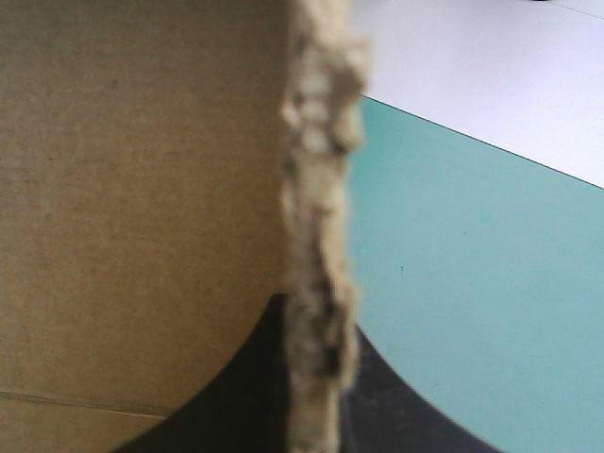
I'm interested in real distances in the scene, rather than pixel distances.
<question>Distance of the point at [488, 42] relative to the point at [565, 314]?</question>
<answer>Estimated: 40 centimetres.</answer>
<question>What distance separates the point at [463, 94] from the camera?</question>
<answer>Close to 66 centimetres.</answer>
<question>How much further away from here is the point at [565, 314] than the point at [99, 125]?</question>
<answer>That's about 31 centimetres.</answer>
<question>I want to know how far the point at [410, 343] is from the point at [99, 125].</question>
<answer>39 centimetres or so.</answer>
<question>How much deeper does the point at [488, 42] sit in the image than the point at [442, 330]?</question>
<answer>21 centimetres more distance.</answer>
